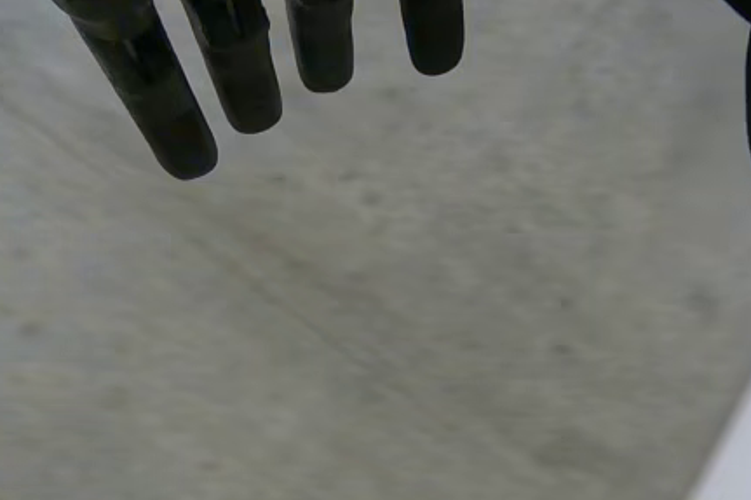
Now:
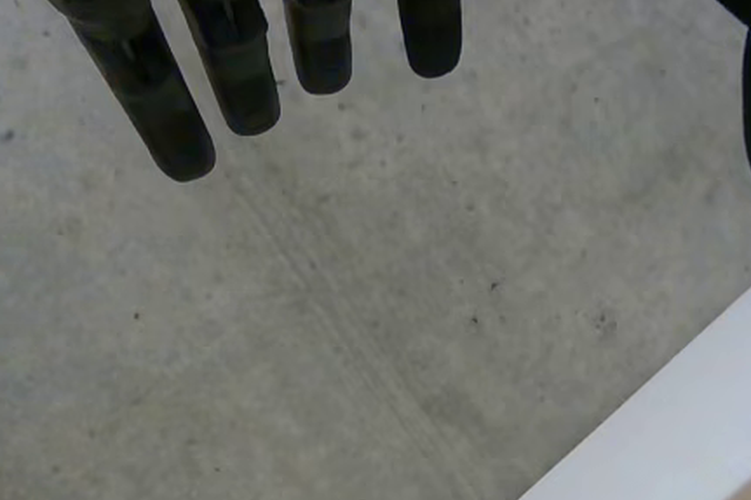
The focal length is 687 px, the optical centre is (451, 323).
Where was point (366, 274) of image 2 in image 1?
[429, 339]
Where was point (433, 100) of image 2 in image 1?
[436, 136]
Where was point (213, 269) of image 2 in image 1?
[270, 389]
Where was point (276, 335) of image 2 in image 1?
[357, 436]
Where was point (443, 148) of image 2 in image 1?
[463, 180]
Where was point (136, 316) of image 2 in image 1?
[209, 465]
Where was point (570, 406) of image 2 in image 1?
[696, 404]
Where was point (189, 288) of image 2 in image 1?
[252, 418]
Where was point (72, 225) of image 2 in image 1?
[117, 395]
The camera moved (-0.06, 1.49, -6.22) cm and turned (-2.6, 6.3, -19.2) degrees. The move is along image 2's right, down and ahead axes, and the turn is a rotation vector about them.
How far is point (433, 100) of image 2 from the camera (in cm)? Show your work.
Match in image 1: (436, 136)
Lens distortion: small
Corrected for the turn = (436, 136) rotated by (2.6, -6.3, 19.2) degrees = (430, 95)
Shift in y = 95 - 100 = -5 px, too small to triangulate
Depth ≈ 65.5 cm
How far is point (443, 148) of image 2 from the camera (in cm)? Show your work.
Match in image 1: (463, 180)
Lens distortion: small
Corrected for the turn = (463, 180) rotated by (2.6, -6.3, 19.2) degrees = (441, 147)
Shift in x = 441 - 443 = -2 px, too small to triangulate
Depth ≈ 65.1 cm
